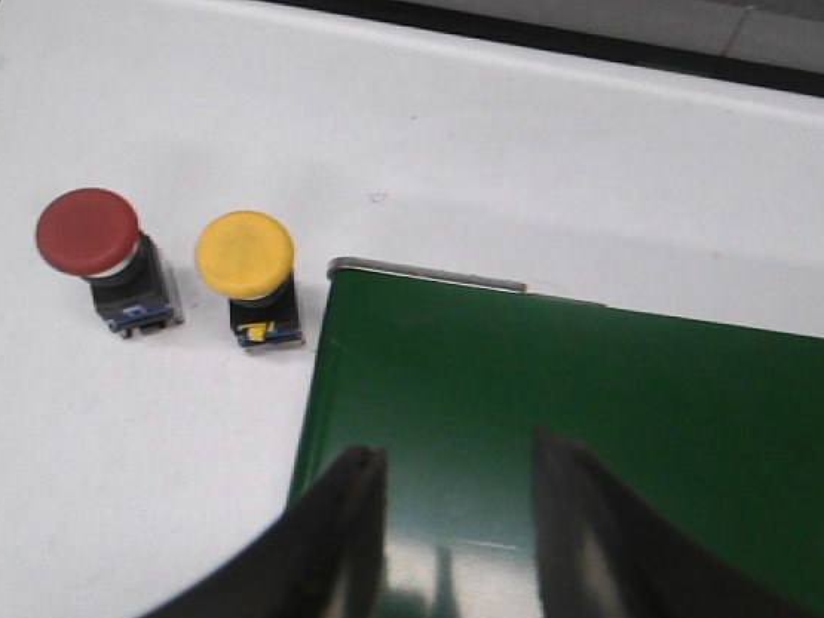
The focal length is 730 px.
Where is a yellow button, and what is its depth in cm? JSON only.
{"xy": [245, 250], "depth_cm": 29.0}
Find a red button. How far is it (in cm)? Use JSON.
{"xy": [88, 229], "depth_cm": 28.8}
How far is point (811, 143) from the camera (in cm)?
41.7
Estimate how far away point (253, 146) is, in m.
0.392
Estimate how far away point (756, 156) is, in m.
0.411
